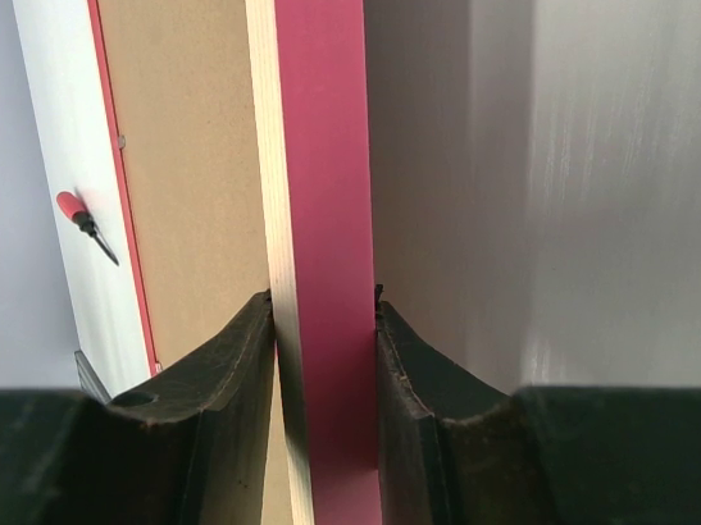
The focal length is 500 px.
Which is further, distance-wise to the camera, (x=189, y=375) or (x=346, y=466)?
(x=346, y=466)

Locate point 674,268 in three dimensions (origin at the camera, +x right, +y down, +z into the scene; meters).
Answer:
(0.070, 0.001, 0.109)

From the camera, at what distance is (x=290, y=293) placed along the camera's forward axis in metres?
0.11

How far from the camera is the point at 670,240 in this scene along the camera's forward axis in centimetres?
10.8

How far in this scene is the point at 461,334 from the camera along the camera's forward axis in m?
0.16

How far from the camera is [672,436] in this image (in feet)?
0.11

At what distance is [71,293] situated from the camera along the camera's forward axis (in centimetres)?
78.7

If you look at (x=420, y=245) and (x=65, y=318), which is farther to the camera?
(x=65, y=318)

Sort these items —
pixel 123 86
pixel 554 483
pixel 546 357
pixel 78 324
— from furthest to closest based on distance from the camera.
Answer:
1. pixel 78 324
2. pixel 123 86
3. pixel 546 357
4. pixel 554 483

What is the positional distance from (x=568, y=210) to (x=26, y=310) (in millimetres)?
937

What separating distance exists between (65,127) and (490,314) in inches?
22.71

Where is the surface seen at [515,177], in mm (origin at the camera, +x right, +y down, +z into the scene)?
(43, -22, 132)

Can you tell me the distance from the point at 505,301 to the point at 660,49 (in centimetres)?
7.1

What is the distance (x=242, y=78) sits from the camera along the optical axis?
0.20 meters

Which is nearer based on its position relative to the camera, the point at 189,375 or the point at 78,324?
the point at 189,375

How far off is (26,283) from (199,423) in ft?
3.03

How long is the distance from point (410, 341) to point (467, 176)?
5.6 cm

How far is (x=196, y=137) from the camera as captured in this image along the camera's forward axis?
0.820 ft

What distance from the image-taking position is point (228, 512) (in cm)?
8.1

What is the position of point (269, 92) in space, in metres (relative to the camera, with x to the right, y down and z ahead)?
(-0.017, -0.035, 0.102)

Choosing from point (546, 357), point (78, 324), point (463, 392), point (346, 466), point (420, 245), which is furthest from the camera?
point (78, 324)

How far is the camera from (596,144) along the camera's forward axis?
11.5 cm

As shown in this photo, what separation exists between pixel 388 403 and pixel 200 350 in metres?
0.04
